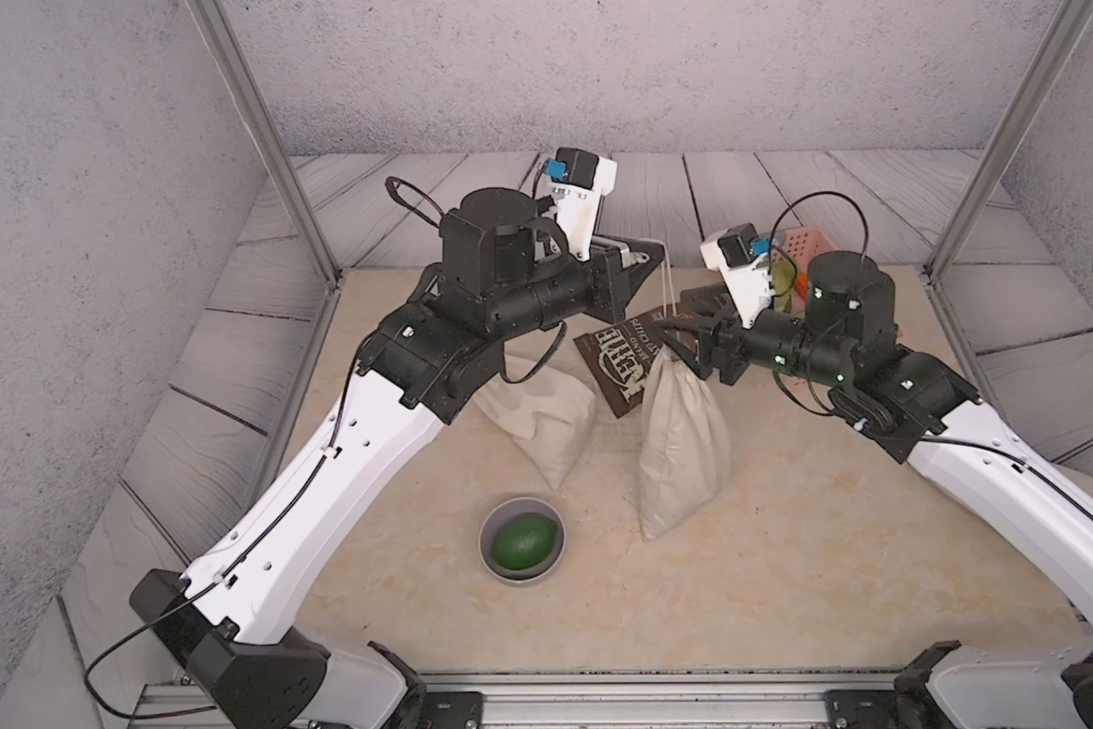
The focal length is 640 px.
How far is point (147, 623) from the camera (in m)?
0.40
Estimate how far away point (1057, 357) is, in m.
0.95
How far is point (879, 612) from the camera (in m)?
0.84
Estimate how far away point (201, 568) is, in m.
0.41
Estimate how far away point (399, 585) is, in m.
0.86
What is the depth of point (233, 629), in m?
0.39
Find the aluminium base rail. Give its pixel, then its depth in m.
(677, 721), 0.758 m
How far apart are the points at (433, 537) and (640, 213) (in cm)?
64.4
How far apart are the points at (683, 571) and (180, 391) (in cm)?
70.1
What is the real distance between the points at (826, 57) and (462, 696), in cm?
99.4
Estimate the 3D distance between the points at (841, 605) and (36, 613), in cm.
89.3
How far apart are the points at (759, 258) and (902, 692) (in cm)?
49.1
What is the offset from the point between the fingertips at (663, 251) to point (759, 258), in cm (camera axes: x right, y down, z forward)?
8.5, 1.0, -3.4
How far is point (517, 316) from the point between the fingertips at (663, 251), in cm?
17.7
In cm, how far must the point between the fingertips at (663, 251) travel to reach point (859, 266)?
17.9
